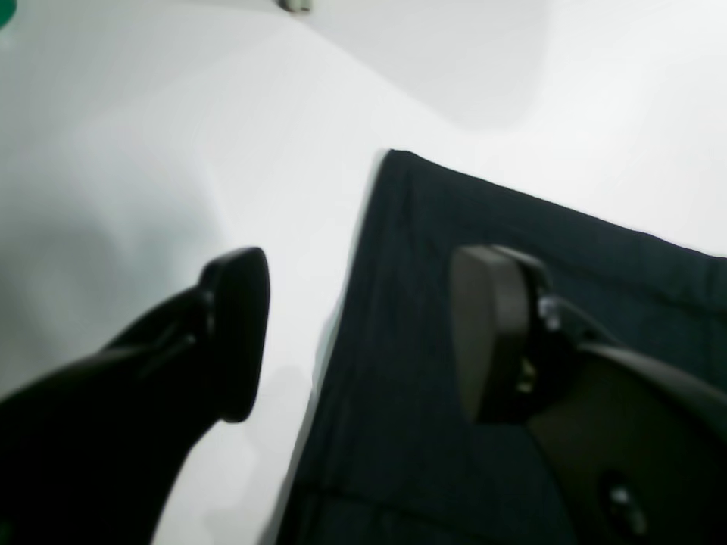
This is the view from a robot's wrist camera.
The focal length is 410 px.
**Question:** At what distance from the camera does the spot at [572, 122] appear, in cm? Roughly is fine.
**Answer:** Roughly 29cm.

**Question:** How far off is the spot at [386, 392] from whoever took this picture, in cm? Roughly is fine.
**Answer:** It's about 22cm away.

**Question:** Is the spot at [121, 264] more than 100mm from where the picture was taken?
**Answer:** Yes.

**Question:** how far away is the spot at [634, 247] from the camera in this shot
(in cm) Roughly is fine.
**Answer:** Roughly 26cm.

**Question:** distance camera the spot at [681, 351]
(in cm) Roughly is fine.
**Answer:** Looks like 24cm.

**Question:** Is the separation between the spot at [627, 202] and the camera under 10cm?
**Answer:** No.

